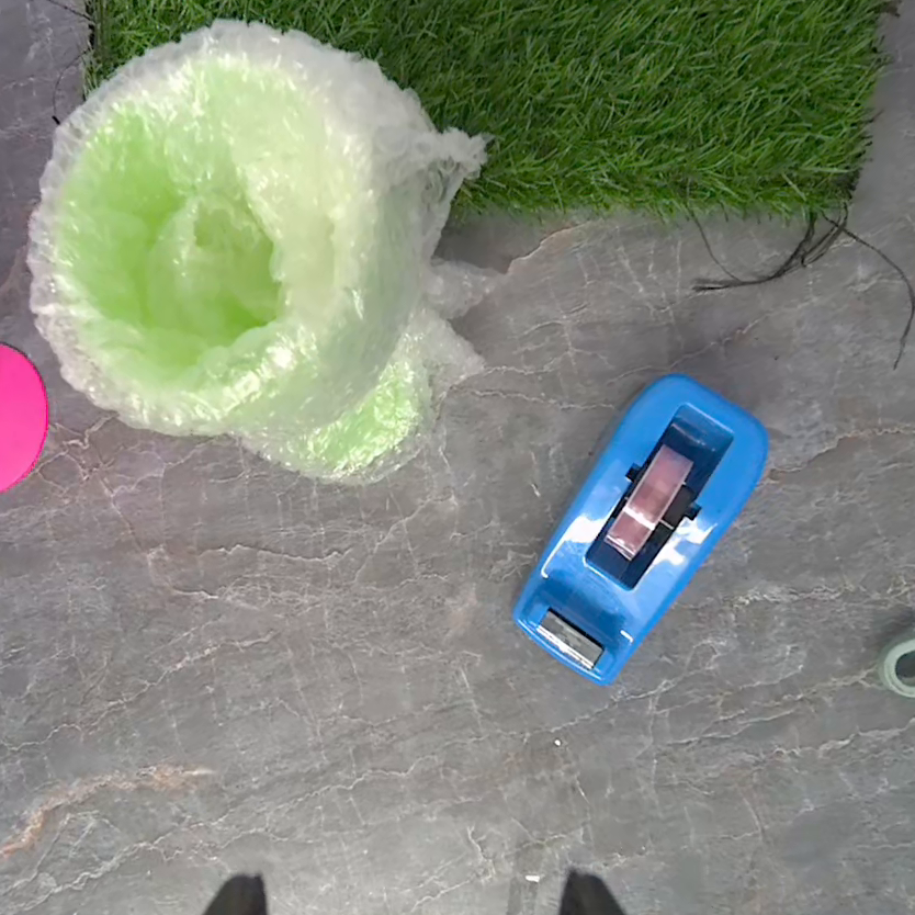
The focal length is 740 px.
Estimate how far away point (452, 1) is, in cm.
31.1
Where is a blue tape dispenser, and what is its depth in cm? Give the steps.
Pixel: (680, 465)
Opposite edges: (556, 656), (723, 400)
Span in the image = √((723 - 556)² + (656 - 400)²) = 306 px
Physical span ≈ 11.1 cm
Depth = focal length · physical span / span in the image = 740 · 11.1 / 306 = 26.8 cm
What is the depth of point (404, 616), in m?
0.344
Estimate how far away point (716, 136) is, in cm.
29.5
